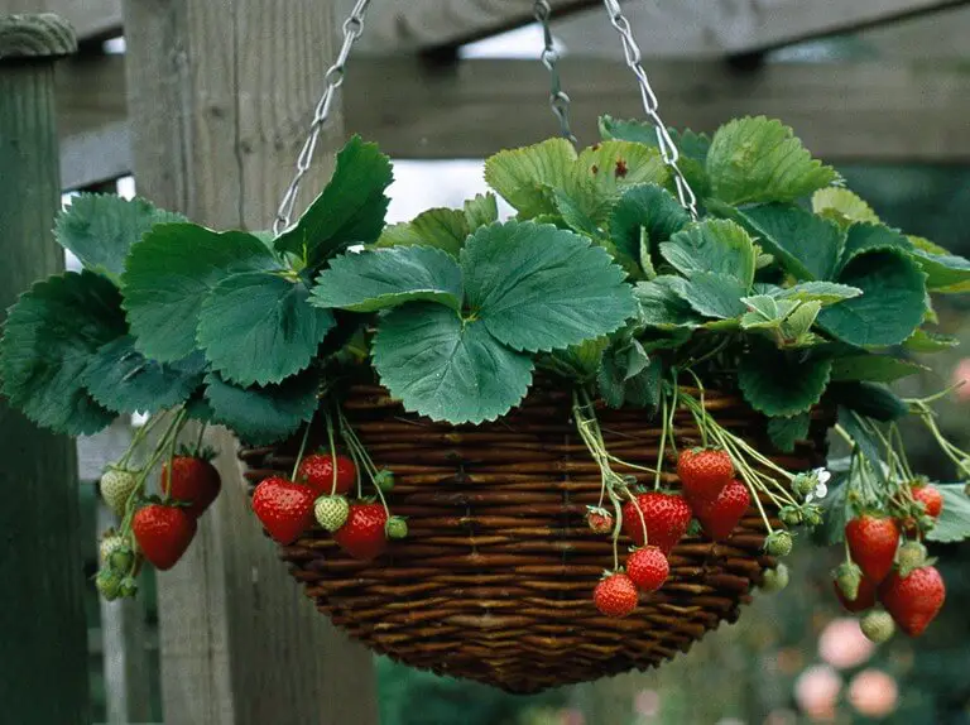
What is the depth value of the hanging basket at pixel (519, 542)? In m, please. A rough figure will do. approx. 1.3 metres
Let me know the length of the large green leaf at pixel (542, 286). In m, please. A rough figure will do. approx. 0.1 metres
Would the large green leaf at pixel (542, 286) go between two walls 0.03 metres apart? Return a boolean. false
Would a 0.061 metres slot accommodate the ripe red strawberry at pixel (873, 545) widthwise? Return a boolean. true
